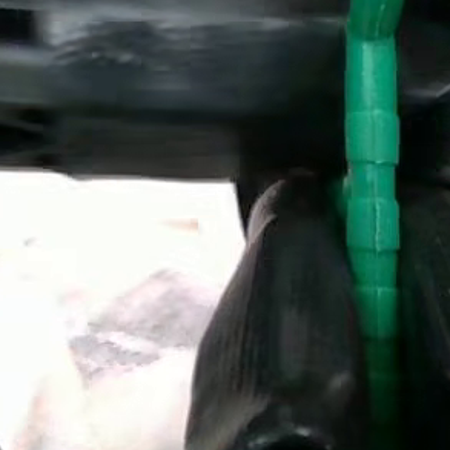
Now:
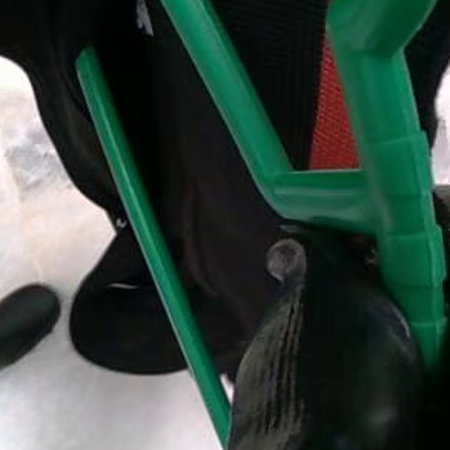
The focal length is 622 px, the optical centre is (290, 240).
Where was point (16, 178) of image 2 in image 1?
[78, 367]
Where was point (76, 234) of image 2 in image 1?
[135, 415]
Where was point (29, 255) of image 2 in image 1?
[93, 440]
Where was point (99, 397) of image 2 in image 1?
out of view
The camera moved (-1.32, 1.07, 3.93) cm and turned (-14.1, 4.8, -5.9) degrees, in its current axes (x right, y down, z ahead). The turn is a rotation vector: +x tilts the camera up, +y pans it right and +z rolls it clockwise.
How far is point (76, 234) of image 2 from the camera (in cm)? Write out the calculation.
Same point in image 1: (135, 415)
Lens distortion: small
Without the rotation = (135, 415) rotated by (14.1, -4.8, 5.9) degrees = (75, 241)
Disparity in y = 241 - 234 = 7 px, too small to triangulate
Depth: about 77.4 cm
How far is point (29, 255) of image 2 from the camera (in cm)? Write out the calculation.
Same point in image 1: (93, 440)
Lens distortion: small
Without the rotation = (93, 440) rotated by (14.1, -4.8, 5.9) degrees = (32, 261)
Disparity in y = 261 - 255 = 6 px, too small to triangulate
Depth: about 75.5 cm
